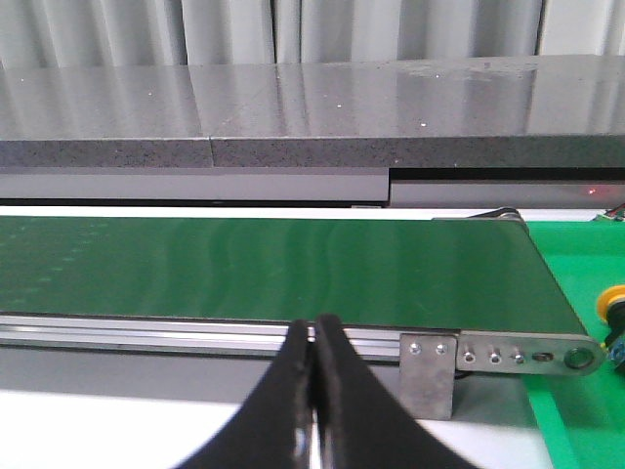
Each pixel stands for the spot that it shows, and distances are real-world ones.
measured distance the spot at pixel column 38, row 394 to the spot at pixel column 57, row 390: 0.5 inches
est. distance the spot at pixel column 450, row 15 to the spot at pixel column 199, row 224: 36.5 inches
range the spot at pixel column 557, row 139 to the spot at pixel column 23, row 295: 21.1 inches
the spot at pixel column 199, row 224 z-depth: 17.2 inches
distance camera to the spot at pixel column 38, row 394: 14.0 inches
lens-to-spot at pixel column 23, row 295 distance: 13.6 inches
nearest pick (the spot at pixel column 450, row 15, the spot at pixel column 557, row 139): the spot at pixel column 557, row 139
